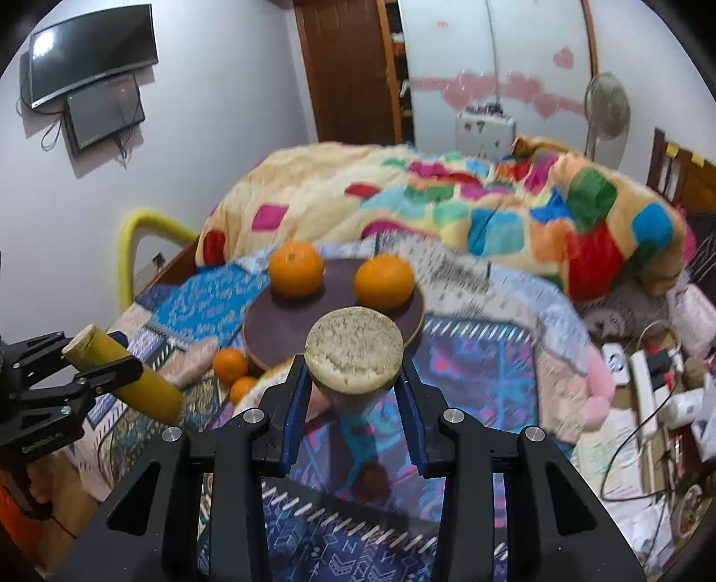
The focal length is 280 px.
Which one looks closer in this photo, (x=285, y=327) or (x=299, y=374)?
(x=299, y=374)

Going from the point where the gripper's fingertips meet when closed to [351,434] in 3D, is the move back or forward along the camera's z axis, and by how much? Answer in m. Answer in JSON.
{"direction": "forward", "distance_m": 0.073}

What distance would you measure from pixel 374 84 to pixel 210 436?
274.7cm

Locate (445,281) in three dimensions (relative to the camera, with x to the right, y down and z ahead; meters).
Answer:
(0.122, -0.020, 0.342)

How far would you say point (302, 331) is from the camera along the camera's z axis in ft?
0.965

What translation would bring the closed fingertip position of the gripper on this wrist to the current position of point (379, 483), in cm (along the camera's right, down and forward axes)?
(2.0, 9.9, 3.9)

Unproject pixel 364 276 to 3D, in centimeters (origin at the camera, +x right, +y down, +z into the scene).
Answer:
(1.4, -2.2, 28.7)

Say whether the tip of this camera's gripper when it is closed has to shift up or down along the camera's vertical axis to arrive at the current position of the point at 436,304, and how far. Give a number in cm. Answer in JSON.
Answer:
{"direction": "up", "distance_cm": 2.9}

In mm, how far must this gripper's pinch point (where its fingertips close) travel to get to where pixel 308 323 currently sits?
181

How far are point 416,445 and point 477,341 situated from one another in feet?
0.682

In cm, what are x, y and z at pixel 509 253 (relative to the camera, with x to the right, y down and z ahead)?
(29.3, -8.1, 44.7)

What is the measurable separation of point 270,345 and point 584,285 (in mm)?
535

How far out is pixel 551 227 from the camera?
436 millimetres

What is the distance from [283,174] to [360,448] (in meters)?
0.735

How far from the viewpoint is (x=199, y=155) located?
1.313m

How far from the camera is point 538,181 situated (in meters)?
0.609

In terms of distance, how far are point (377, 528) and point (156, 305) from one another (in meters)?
0.651

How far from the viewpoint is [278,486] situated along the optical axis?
6.67 inches

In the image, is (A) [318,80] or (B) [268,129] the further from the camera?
(A) [318,80]

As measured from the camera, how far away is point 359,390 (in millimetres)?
91

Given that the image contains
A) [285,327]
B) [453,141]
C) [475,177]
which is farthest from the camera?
[453,141]

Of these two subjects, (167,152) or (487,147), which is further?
(487,147)

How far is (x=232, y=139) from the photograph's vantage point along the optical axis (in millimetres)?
1550

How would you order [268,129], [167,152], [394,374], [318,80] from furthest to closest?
[318,80] > [268,129] > [167,152] > [394,374]

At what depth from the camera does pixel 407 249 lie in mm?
441

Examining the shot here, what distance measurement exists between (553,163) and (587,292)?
1.309 feet

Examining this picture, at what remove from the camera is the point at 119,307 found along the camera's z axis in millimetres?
965
